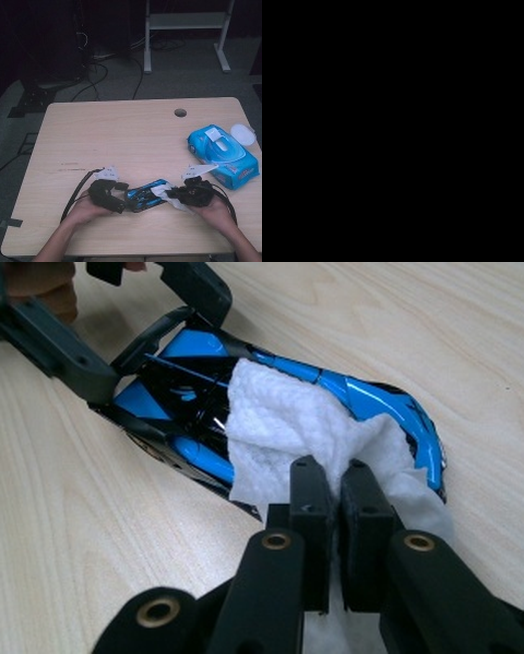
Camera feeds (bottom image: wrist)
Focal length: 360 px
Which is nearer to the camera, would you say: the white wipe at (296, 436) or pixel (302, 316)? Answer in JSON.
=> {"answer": "white wipe at (296, 436)"}
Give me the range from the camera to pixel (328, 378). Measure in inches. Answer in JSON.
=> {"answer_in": 5.1}
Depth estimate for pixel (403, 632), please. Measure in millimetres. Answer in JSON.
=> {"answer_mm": 60}
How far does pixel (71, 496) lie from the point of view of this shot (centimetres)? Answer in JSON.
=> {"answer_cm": 17.6}
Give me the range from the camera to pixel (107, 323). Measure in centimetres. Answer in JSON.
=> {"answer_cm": 24.8}
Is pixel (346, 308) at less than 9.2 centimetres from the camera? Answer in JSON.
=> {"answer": false}
